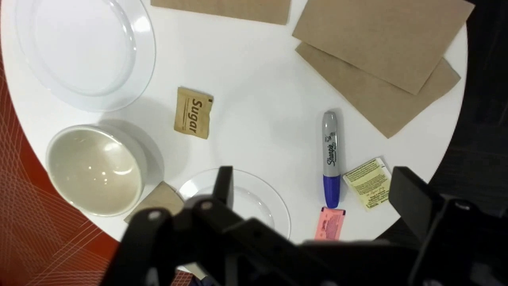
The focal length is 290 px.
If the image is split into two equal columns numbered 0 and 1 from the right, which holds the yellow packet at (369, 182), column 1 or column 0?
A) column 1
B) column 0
B)
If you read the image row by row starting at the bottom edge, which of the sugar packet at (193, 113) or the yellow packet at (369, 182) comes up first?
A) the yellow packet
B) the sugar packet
A)
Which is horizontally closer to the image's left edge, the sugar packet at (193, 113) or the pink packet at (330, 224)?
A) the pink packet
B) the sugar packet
B)
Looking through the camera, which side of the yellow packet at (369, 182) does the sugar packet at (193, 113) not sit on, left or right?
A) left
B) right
B)
